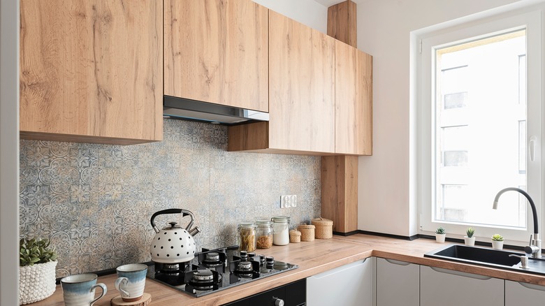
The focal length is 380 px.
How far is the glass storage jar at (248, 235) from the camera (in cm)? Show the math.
Edges: (246, 222), (247, 252)
Real span ≈ 18.1 cm
Span in the image = √((247 - 246)² + (252 - 222)²) = 30 px
Distance from the camera = focal length · real span / span in the image = 380 · 18.1 / 30 = 229.3 cm
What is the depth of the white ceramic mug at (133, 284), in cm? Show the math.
Edges: (132, 263), (131, 301)
Real span ≈ 13.6 cm
Span in the image = √((132 - 131)² + (301 - 263)²) = 38 px
Distance from the camera = focal length · real span / span in the image = 380 · 13.6 / 38 = 136.0 cm
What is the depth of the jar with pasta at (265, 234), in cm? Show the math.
Edges: (263, 219), (264, 249)
Real span ≈ 18.2 cm
Span in the image = √((264 - 263)² + (249 - 219)²) = 30 px
Distance from the camera = focal length · real span / span in the image = 380 · 18.2 / 30 = 230.5 cm
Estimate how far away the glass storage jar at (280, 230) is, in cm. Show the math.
Edges: (279, 216), (281, 245)
Real span ≈ 19.6 cm
Span in the image = √((281 - 279)² + (245 - 216)²) = 29 px
Distance from the camera = focal length · real span / span in the image = 380 · 19.6 / 29 = 256.8 cm
